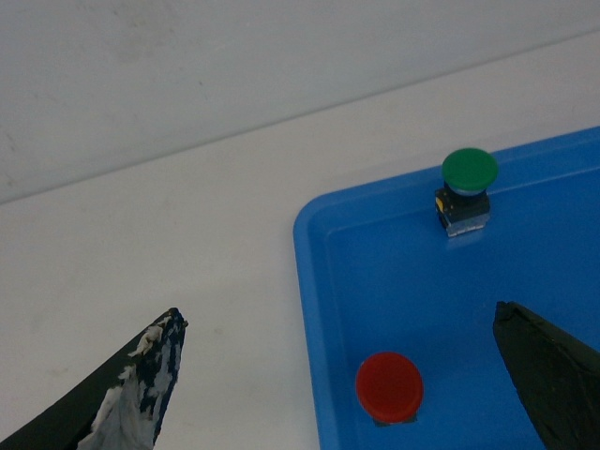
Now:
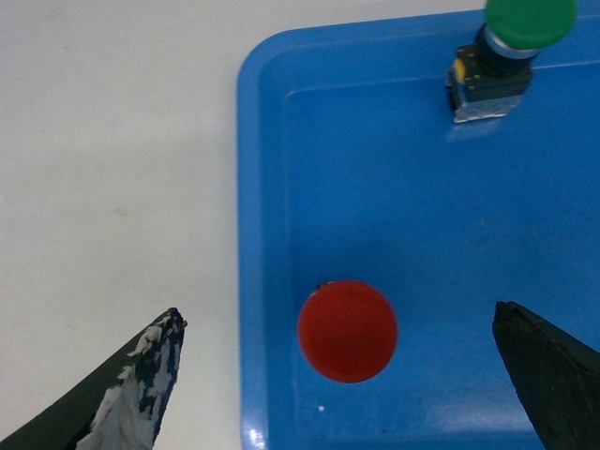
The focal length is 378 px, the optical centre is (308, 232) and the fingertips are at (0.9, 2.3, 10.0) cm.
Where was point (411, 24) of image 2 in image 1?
[402, 179]
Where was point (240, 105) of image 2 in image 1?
[298, 247]
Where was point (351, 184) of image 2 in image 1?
[382, 289]
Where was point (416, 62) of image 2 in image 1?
[413, 200]
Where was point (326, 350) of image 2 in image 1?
[374, 396]
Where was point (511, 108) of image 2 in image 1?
[485, 221]
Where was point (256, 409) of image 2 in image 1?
out of view
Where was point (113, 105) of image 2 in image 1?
[208, 256]
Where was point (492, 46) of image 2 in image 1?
[454, 190]
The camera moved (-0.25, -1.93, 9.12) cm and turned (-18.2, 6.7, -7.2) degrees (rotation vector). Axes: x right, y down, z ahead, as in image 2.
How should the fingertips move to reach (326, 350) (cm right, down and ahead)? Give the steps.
Same point in image 1: (374, 396)
Lens distortion: small
Without the rotation = (374, 396) rotated by (18.2, -6.7, 7.2) degrees = (314, 270)
Parallax in y = 270 - 350 = -80 px
Pixels from centre = 270 - 232 = 38 px
Depth = (focal length * move down - pixels from centre * move ahead) / parallax = (378 * (-1.93) - 38 * 9.12) / (-80) = (-729.54 - 346.56) / (-80) = -1076.1 / (-80) = 13.5 cm
Right of the camera = (x - centre x) * depth / focal length = (326 - 308) * 13.5 / 378 = 0.6 cm
Down from the camera = (y - centre y) * depth / focal length = (350 - 232) * 13.5 / 378 = 4.2 cm
From the fingertips = (right, down, depth) - fingertips = (0.6, 4.2, 13.5) - (0.9, 2.3, 10.0) = (-0.3, 1.9, 3.5) cm
Is that point where the fingertips would close? no
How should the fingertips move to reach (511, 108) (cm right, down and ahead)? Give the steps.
Same point in image 1: (485, 221)
Lens distortion: small
Without the rotation = (485, 221) rotated by (18.2, -6.7, 7.2) degrees = (449, 120)
Parallax in x = 449 - 511 = -62 px
Pixels from centre = 449 - 308 = 141 px
Depth = (focal length * move right - pixels from centre * move ahead) / parallax = (378 * (-0.25) - 141 * 9.12) / (-62) = (-94.5 - 1285.92) / (-62) = -1380.42 / (-62) = 22.3 cm
Right of the camera ~ 12.1 cm
Down from the camera ~ -7.4 cm
From the fingertips = (right, down, depth) - fingertips = (12.1, -7.4, 22.3) - (0.9, 2.3, 10.0) = (11.2, -9.7, 12.3) cm
Is that point where the fingertips would close? no
